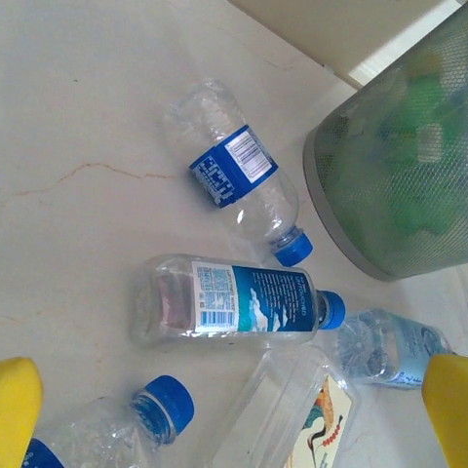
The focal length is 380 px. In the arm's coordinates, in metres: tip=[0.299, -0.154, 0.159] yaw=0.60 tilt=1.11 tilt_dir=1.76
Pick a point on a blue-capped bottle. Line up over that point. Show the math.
Blue-capped bottle: pixel (108, 433)
Where the gripper would land: (55, 414)
Offset right in the picture ≈ 0.017 m
Offset up in the picture ≈ -0.009 m
Picture right, in the arm's axes = (cos(yaw), sin(yaw)) = (cos(0.60), sin(0.60)) = (0.825, 0.565)
Picture up, in the arm's axes = (-sin(yaw), cos(yaw)) = (-0.565, 0.825)
Move = offset right · picture right + offset up · picture up = 0.017 · (0.825, 0.565) + (-0.009) · (-0.565, 0.825) = (0.019, 0.002) m
Goal = tip + move = (0.299, -0.154) + (0.019, 0.002) = (0.318, -0.152) m
Distance to move = √(0.019² + 0.002²) = 0.019 m
Lined up before moving (within 0.02 m)? 0.019 < 0.02, so yes
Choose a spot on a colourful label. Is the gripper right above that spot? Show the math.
Colourful label: pixel (236, 165)
Where the gripper would land: (55, 414)
Offset right in the picture ≈ 0.077 m
Offset up in the picture ≈ 0.163 m
Picture right, in the arm's axes = (cos(yaw), sin(yaw)) = (cos(0.60), sin(0.60)) = (0.825, 0.565)
Picture up, in the arm's axes = (-sin(yaw), cos(yaw)) = (-0.565, 0.825)
Move = offset right · picture right + offset up · picture up = 0.077 · (0.825, 0.565) + 0.163 · (-0.565, 0.825) = (-0.029, 0.178) m
Goal = tip + move = (0.299, -0.154) + (-0.029, 0.178) = (0.270, 0.024) m
Distance to move = √((-0.029)² + 0.178²) = 0.180 m
Lined up (within 0.02 m)? 0.180 ≥ 0.02, so no
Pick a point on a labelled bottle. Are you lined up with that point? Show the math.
Labelled bottle: pixel (222, 151)
Where the gripper would land: (55, 414)
Offset right in the picture ≈ 0.067 m
Offset up in the picture ≈ 0.170 m
Picture right, in the arm's axes = (cos(yaw), sin(yaw)) = (cos(0.60), sin(0.60)) = (0.825, 0.565)
Picture up, in the arm's axes = (-sin(yaw), cos(yaw)) = (-0.565, 0.825)
Move = offset right · picture right + offset up · picture up = 0.067 · (0.825, 0.565) + 0.170 · (-0.565, 0.825) = (-0.041, 0.178) m
Goal = tip + move = (0.299, -0.154) + (-0.041, 0.178) = (0.258, 0.024) m
Distance to move = √((-0.041)² + 0.178²) = 0.183 m
Lined up (within 0.02 m)? 0.183 ≥ 0.02, so no
